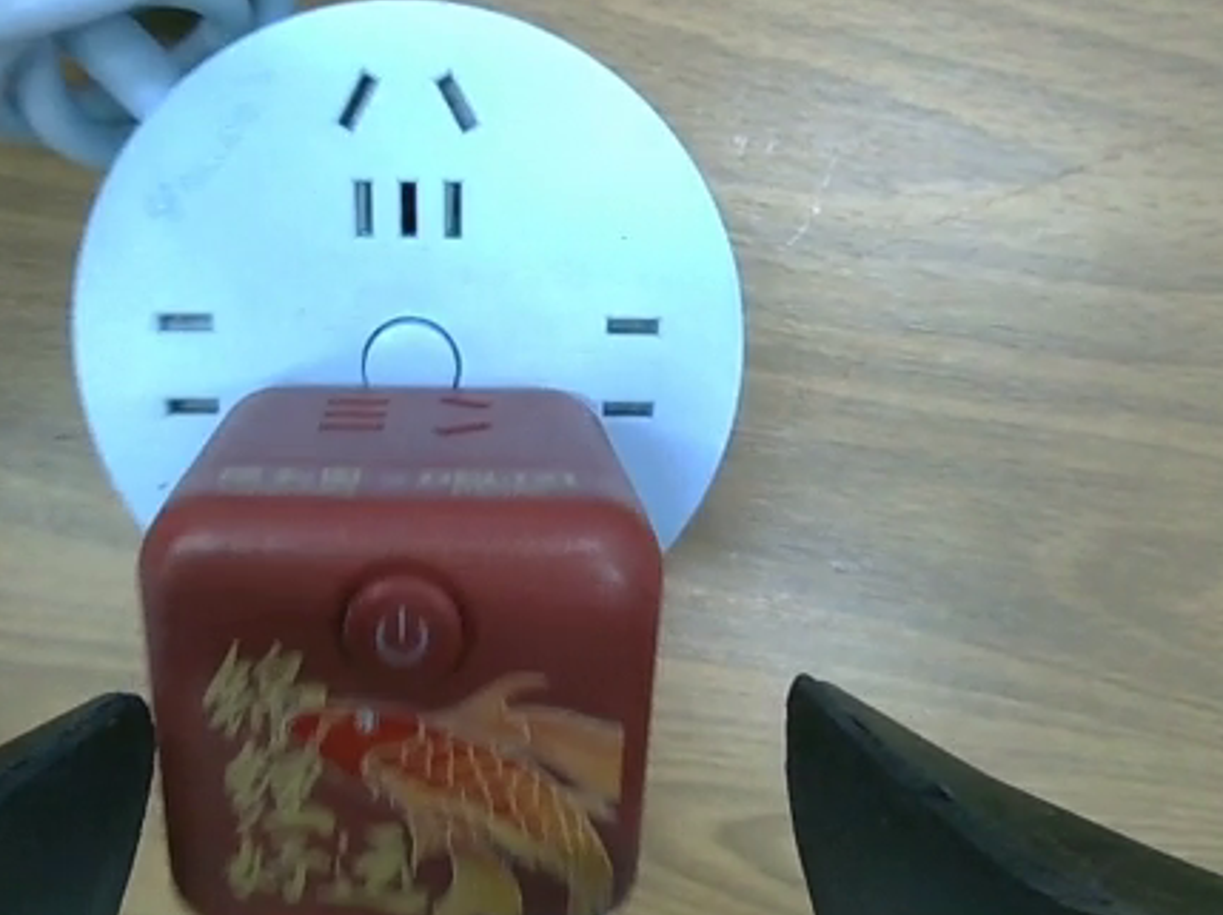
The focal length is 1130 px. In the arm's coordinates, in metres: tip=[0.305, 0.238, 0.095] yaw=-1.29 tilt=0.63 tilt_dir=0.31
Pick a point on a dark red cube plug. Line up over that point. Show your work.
Dark red cube plug: pixel (400, 699)
Spot straight below the gripper: (465, 712)
Offset right in the picture ≈ -0.006 m
Offset up in the picture ≈ 0.012 m
Picture right, in the arm's axes = (cos(yaw), sin(yaw)) = (cos(-1.29), sin(-1.29)) = (0.277, -0.961)
Picture up, in the arm's axes = (-sin(yaw), cos(yaw)) = (0.961, 0.277)
Move = offset right × picture right + offset up × picture up = -0.006 × (0.277, -0.961) + 0.012 × (0.961, 0.277) = (0.010, 0.009) m
New position = tip + move = (0.305, 0.238) + (0.010, 0.009) = (0.315, 0.247) m
Distance to move = √(0.010² + 0.009²) = 0.013 m
Lined up before moving (within 0.02 m)? 0.013 < 0.02, so yes
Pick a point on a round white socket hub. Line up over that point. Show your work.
Round white socket hub: pixel (409, 246)
Spot straight below the gripper: (465, 712)
Offset right in the picture ≈ -0.009 m
Offset up in the picture ≈ 0.060 m
Picture right, in the arm's axes = (cos(yaw), sin(yaw)) = (cos(-1.29), sin(-1.29)) = (0.277, -0.961)
Picture up, in the arm's axes = (-sin(yaw), cos(yaw)) = (0.961, 0.277)
Move = offset right × picture right + offset up × picture up = -0.009 × (0.277, -0.961) + 0.060 × (0.961, 0.277) = (0.055, 0.025) m
New position = tip + move = (0.305, 0.238) + (0.055, 0.025) = (0.360, 0.263) m
Distance to move = √(0.055² + 0.025²) = 0.060 m
Lined up before moving (within 0.02 m)? 0.060 ≥ 0.02, so no
